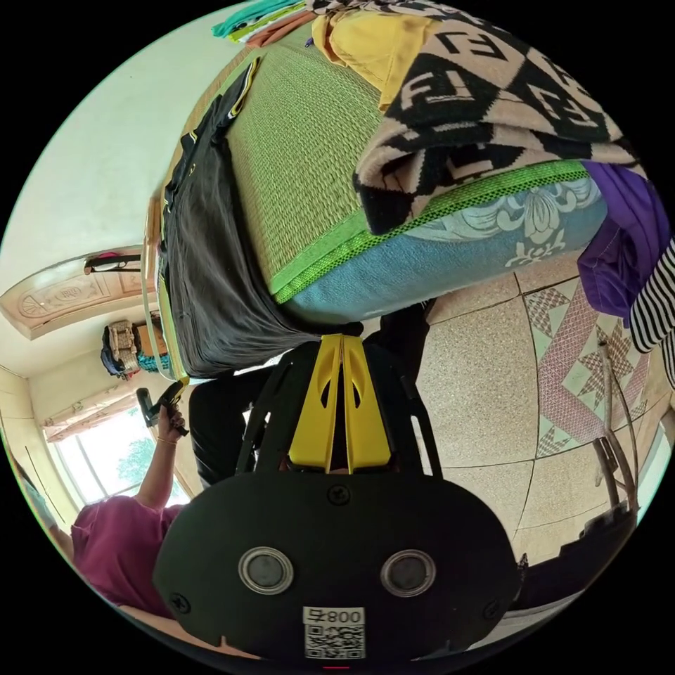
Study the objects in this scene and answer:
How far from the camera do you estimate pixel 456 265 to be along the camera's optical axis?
0.344 feet

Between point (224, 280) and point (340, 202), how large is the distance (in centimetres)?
17.0

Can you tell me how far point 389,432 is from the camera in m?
0.07

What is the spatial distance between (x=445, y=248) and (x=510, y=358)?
1.892 ft

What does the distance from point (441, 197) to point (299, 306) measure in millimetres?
131

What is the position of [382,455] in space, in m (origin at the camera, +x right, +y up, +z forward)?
(0.015, -0.039, 0.060)

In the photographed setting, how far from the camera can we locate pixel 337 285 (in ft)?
0.45

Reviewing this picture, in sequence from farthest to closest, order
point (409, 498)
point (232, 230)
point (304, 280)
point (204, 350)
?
1. point (204, 350)
2. point (232, 230)
3. point (304, 280)
4. point (409, 498)

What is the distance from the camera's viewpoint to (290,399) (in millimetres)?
77

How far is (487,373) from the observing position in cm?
50.0

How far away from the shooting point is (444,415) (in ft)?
2.05

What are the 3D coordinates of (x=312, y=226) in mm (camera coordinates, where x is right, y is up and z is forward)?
(-18, 78, 118)

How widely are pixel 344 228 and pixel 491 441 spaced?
79.3 centimetres

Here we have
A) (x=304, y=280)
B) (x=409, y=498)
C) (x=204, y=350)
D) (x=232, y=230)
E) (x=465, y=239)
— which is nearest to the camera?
(x=409, y=498)

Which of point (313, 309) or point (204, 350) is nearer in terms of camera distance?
point (313, 309)

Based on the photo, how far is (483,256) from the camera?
3.58 inches

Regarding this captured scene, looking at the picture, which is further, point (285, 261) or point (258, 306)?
point (258, 306)

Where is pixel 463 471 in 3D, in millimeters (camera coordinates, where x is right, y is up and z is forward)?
(508, -519, 600)

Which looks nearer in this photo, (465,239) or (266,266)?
(465,239)

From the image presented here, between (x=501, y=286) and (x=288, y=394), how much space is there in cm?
61.3

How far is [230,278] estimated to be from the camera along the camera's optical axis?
193mm

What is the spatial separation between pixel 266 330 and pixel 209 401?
0.42 metres

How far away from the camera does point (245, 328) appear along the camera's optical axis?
0.696ft
